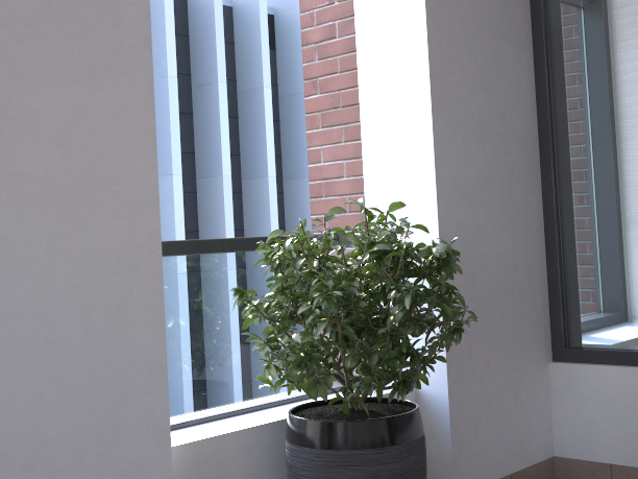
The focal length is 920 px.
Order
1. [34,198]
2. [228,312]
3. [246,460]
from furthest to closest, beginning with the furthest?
[228,312] > [246,460] > [34,198]

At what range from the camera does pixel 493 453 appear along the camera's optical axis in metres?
3.69

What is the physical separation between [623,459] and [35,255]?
263cm

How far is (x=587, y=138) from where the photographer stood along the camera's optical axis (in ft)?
12.9

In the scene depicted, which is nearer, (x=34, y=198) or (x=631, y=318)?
(x=34, y=198)

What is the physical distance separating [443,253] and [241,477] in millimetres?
956

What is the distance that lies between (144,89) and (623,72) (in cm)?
219

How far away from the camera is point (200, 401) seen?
3.05 meters

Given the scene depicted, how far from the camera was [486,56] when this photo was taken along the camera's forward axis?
3.78 m

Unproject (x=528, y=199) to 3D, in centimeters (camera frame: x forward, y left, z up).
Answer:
(397, -89, 17)

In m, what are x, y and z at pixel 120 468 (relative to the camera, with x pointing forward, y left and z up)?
(2.40, 0.51, -0.59)

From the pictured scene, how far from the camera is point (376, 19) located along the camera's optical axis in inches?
143

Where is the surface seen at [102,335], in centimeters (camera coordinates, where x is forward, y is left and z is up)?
(238, 56, -25)

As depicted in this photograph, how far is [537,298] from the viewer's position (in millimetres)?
3989

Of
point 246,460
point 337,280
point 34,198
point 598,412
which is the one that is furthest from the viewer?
point 598,412

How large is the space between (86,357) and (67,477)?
0.96ft

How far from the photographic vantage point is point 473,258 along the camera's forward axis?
3.65 m

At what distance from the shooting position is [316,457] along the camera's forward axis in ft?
9.03

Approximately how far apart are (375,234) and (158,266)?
0.72 metres

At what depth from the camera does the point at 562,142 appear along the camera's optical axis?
401cm

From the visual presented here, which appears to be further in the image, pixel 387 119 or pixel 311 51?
pixel 311 51

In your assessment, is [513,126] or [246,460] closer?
[246,460]

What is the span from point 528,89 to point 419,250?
5.17 feet
